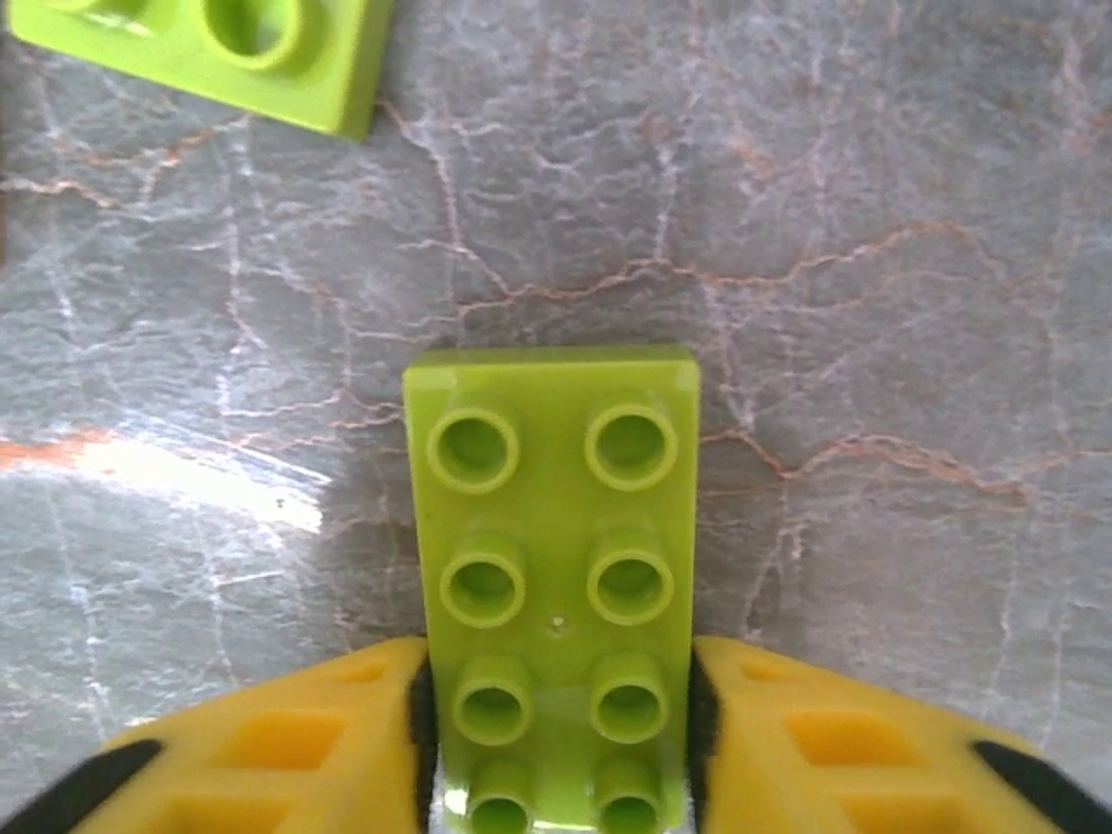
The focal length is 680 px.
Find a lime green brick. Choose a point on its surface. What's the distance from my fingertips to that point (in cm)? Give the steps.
Where the fingertips would meet: at (565, 666), depth ≈ 9.3 cm
Lime green brick: at (553, 456), depth ≈ 7.4 cm
Forward = object depth - fingertip depth = 7.4 - 9.3 = -1.9 cm
Right of the fingertips ≈ -0.1 cm
Down from the fingertips ≈ -3.0 cm
Distance = sqrt(forward^2 + right^2 + down^2) = sqrt((-1.9)^2 + (-0.1)^2 + (-3.0)^2) = 3.6 cm
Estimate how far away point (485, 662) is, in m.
0.080
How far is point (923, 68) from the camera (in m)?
0.071
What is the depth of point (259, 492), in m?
0.086
